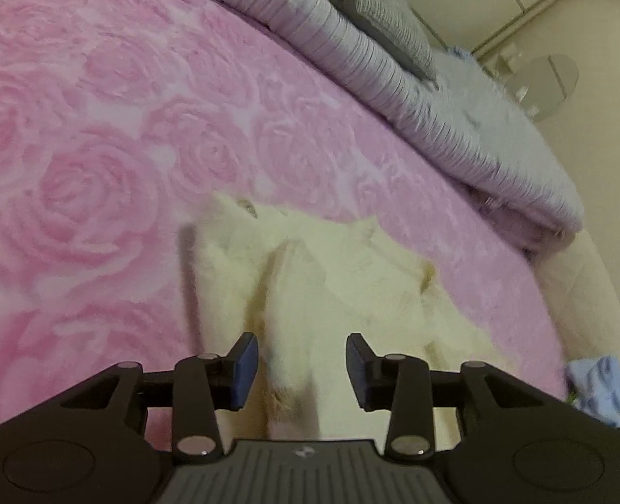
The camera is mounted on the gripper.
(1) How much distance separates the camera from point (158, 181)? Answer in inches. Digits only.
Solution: 9.3
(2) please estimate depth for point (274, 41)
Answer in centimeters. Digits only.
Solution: 52.5
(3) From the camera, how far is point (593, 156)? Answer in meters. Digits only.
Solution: 1.200
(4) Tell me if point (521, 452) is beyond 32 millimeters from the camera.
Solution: yes
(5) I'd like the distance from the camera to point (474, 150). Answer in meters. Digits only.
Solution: 0.774
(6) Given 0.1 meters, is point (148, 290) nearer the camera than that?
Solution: no
